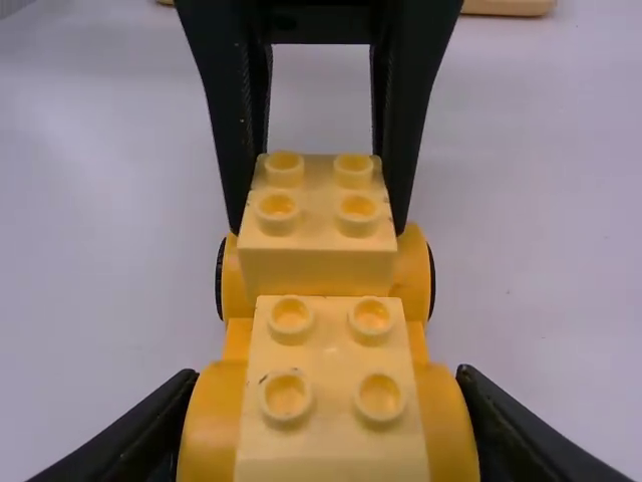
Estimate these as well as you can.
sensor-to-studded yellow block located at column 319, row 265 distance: 8.5 cm
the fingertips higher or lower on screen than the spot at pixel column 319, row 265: lower
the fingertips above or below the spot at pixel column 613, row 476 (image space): above
